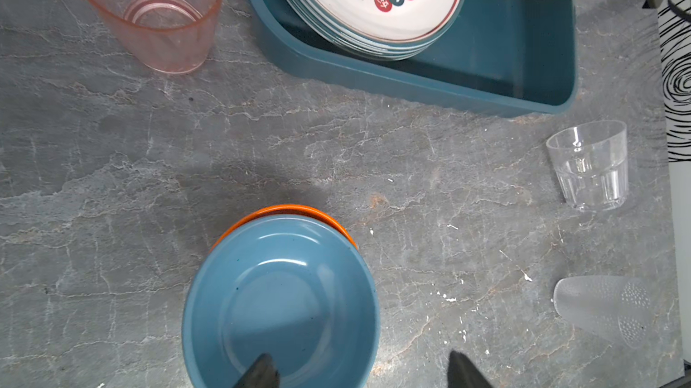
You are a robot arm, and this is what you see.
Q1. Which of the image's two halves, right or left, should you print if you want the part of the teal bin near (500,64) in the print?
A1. right

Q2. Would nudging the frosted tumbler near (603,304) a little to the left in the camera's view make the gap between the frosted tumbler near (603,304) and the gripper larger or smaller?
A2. smaller

